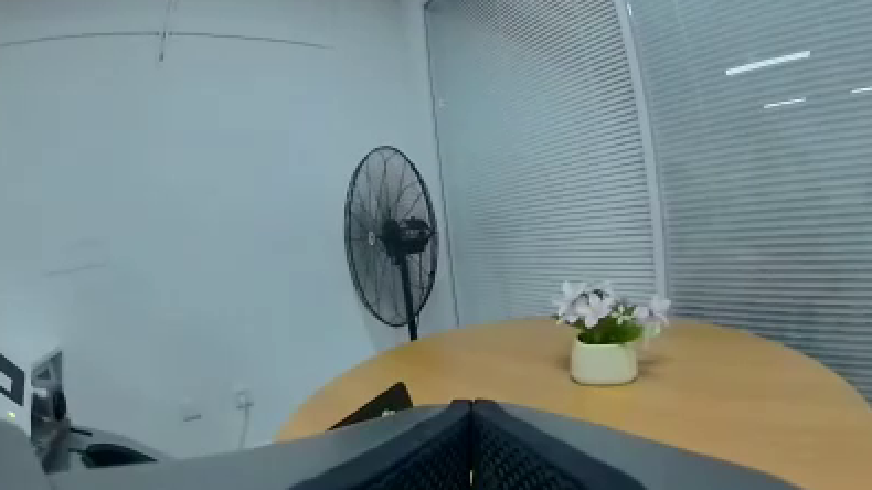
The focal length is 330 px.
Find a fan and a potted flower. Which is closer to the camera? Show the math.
Fan: at (389, 221), depth ≈ 142.9 cm
Potted flower: at (605, 321), depth ≈ 54.7 cm
Compare the depths: 54.7 < 142.9
Closer to the camera: potted flower
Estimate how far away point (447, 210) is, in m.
1.75
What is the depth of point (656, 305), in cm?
56.8
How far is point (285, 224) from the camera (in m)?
1.48
